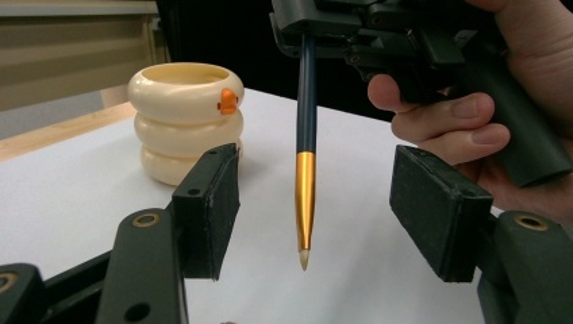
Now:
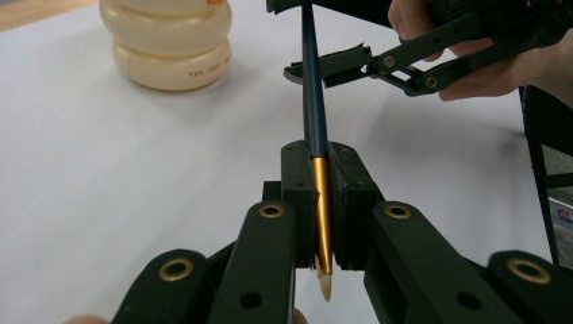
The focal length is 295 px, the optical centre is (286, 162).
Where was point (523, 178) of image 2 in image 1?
hidden
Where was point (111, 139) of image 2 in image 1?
hidden
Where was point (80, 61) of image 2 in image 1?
[112, 164]
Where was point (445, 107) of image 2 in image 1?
hidden
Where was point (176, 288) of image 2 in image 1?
on the gripper
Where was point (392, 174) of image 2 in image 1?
[400, 261]
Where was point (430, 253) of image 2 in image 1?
on the gripper
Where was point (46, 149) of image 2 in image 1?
[70, 243]
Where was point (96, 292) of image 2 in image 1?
out of view
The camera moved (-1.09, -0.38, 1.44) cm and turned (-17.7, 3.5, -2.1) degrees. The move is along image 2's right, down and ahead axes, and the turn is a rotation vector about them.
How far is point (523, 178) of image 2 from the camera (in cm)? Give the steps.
Same point in image 1: hidden, so can't triangulate
Estimated depth: about 24.6 cm
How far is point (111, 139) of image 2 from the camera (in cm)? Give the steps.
Same point in image 1: hidden, so can't triangulate
Estimated depth: about 21.1 cm
